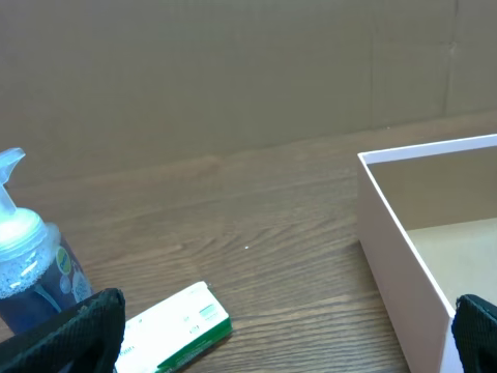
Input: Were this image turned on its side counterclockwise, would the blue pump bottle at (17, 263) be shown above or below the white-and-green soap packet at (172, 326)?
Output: below
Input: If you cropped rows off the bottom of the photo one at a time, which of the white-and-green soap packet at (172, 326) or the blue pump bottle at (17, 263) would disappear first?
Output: the white-and-green soap packet
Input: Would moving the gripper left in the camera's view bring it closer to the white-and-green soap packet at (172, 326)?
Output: yes
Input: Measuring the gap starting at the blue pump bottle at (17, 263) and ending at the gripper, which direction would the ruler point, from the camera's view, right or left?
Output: right
